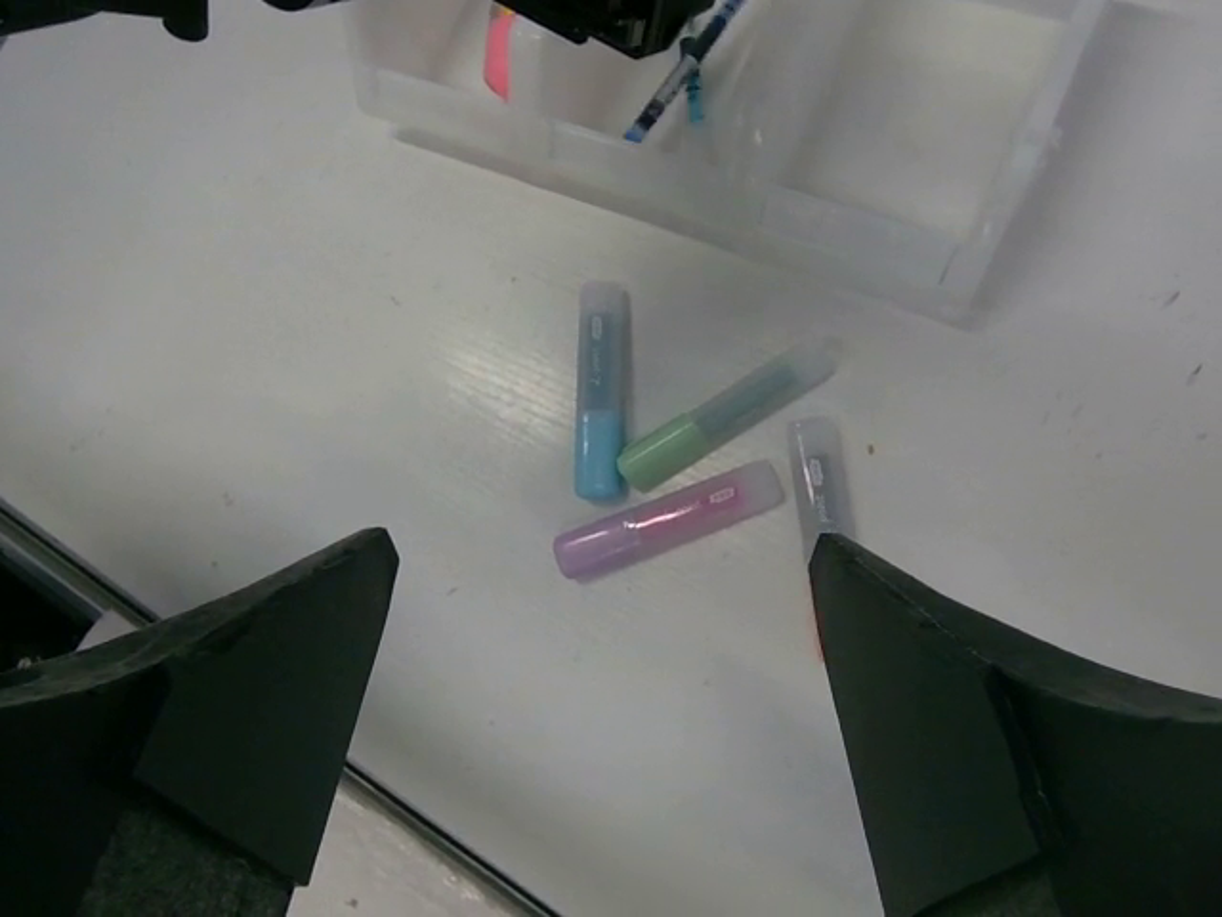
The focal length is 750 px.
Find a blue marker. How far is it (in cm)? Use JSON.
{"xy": [604, 300], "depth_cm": 40.6}
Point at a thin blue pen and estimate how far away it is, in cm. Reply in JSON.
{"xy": [707, 39], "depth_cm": 41.1}
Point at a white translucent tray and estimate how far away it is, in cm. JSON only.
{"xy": [867, 153], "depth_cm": 39.1}
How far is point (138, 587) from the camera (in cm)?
46.5
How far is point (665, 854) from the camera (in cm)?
36.0
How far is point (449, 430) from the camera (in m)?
0.426
